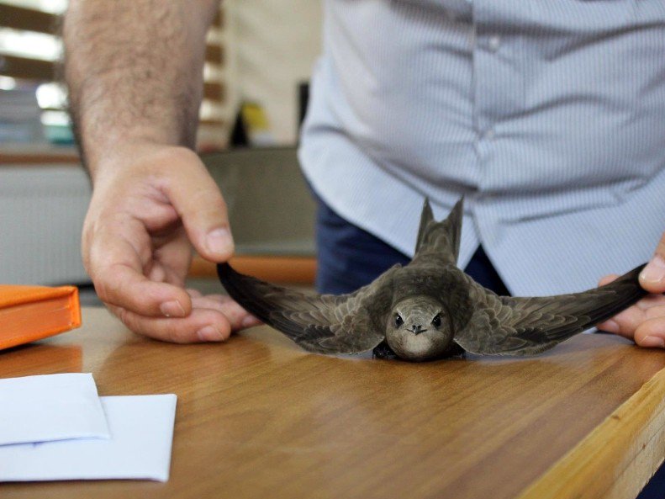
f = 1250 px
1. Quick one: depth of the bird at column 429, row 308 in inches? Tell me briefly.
Estimated at 40.9 inches.
